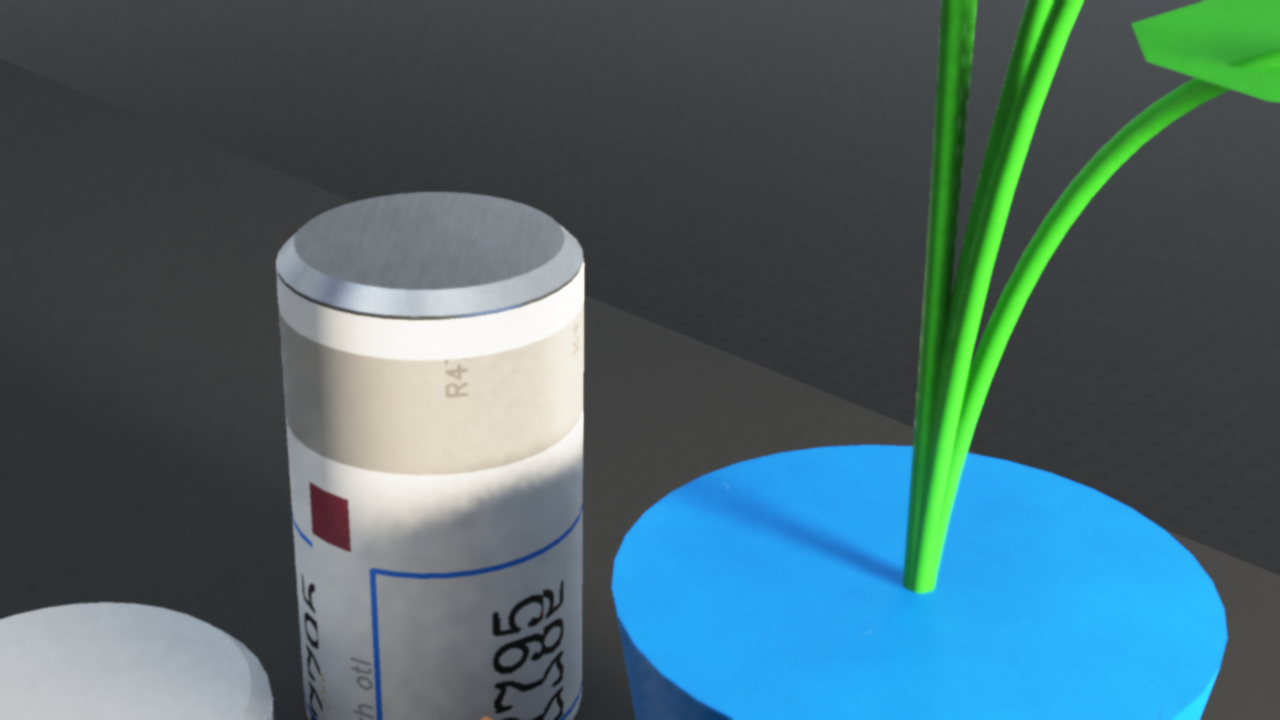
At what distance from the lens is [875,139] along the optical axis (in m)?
3.578

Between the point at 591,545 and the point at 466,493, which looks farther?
the point at 591,545

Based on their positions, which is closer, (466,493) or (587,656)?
(466,493)

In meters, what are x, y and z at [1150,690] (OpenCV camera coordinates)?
(0.082, 0.053, 0.314)

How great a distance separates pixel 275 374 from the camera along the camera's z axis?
0.640 metres

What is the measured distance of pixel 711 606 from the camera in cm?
33.5

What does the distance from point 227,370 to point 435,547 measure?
0.816 ft

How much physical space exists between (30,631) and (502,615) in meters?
0.107

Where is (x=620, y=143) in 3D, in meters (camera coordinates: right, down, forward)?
(-0.035, -0.393, 3.533)

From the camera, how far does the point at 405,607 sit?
16.55 inches

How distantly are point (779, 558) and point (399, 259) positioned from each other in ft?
0.363

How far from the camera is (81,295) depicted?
697mm

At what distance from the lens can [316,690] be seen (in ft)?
1.464

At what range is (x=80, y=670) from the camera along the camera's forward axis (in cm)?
42.2

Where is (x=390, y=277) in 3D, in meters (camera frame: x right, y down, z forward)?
(-0.051, -0.017, 0.399)

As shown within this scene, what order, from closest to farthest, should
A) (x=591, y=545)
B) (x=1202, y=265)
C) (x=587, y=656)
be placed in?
1. (x=587, y=656)
2. (x=591, y=545)
3. (x=1202, y=265)

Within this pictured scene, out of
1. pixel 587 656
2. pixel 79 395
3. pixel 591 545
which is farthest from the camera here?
pixel 79 395

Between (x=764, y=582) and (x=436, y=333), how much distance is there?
9.2cm

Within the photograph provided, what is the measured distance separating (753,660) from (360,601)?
0.426 ft

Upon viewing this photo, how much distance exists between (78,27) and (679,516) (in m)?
4.072

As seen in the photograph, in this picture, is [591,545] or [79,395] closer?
[591,545]

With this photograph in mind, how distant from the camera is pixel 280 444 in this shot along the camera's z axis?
0.595 meters

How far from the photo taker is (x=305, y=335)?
40.4 cm
